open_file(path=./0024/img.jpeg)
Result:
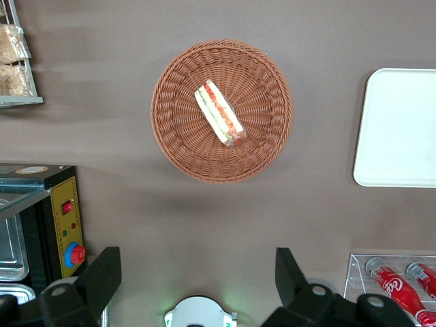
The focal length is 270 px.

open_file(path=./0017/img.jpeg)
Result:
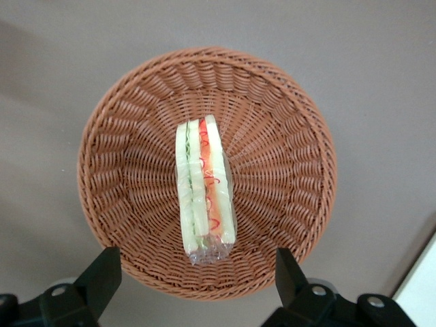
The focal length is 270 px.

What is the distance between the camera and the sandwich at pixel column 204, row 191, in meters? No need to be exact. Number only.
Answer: 0.25
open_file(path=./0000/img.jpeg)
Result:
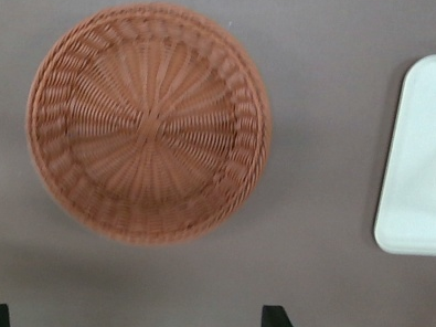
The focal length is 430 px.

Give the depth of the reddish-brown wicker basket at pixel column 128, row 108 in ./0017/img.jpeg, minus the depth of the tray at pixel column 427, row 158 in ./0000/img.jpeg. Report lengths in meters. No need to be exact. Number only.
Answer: -0.26
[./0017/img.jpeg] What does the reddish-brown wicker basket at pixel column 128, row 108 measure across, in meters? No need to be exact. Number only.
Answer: 0.29
